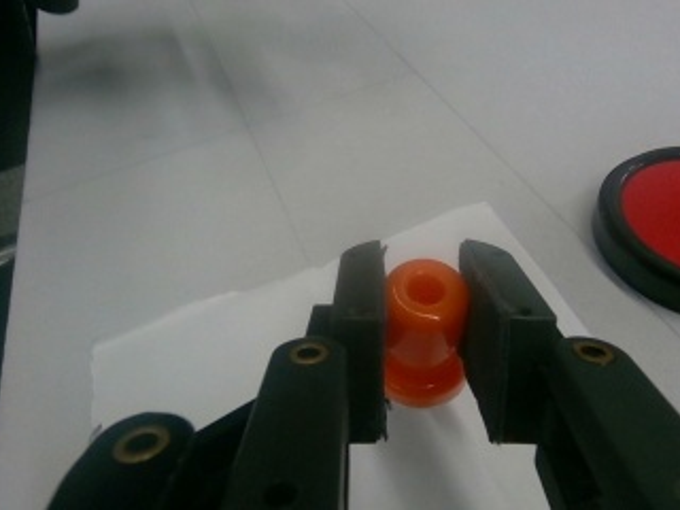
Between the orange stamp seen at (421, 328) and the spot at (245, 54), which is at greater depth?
The spot at (245, 54), it's more distant.
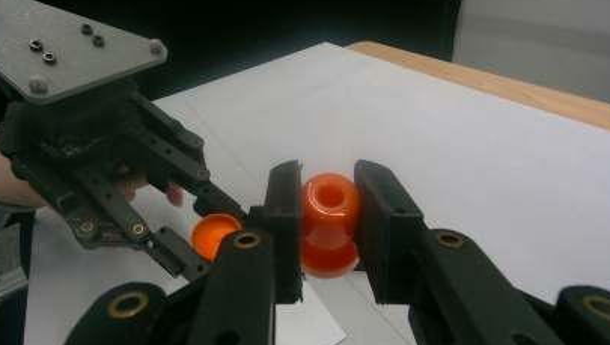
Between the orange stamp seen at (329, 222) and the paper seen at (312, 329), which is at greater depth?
The paper, it's more distant.
